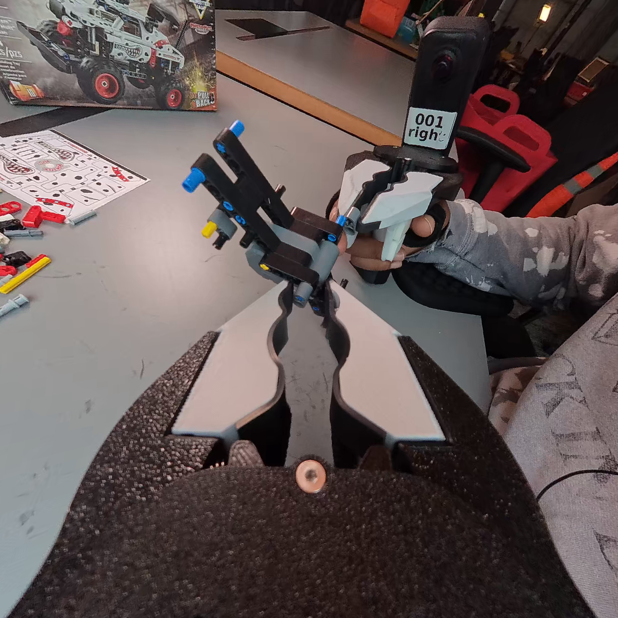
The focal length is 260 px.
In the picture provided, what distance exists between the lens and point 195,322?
22.3cm

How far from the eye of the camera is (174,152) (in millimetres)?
356

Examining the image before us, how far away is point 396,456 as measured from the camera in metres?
0.062

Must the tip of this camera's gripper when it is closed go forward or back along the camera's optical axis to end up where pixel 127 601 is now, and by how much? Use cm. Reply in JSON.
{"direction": "back", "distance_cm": 11.5}

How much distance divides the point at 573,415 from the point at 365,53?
4.501ft

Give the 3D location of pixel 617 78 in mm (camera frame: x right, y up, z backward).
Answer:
(971, 726, -815)

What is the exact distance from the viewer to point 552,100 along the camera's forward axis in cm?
298.3

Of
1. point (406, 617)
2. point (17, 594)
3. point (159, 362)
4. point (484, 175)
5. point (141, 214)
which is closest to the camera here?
point (406, 617)

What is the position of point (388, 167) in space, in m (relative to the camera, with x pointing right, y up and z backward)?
(0.063, 0.111, -0.204)

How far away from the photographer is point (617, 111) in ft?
2.388

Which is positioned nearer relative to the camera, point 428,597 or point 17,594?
point 428,597

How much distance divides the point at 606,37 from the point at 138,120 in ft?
20.795

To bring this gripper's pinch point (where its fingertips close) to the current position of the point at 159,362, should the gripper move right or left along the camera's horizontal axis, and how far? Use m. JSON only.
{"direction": "left", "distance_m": 0.113}

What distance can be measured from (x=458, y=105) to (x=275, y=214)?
191 mm

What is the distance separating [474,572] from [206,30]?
0.572 meters

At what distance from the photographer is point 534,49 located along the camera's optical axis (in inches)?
140.76

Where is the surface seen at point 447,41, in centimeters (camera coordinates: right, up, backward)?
(9.7, 18.7, -18.2)

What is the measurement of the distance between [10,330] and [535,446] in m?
0.394

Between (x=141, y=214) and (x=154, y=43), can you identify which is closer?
(x=141, y=214)

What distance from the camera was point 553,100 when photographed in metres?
2.976

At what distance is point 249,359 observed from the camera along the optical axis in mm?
84

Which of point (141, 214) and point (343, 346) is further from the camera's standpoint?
point (141, 214)

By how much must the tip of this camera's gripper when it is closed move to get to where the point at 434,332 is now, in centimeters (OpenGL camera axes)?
(14.3, -4.1, -14.3)

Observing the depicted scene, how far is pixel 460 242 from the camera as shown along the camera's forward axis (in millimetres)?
289

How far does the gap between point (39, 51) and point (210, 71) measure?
203mm

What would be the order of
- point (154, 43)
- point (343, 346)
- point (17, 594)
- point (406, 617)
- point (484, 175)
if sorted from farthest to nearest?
point (484, 175)
point (154, 43)
point (17, 594)
point (343, 346)
point (406, 617)

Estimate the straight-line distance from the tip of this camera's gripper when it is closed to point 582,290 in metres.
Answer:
0.326
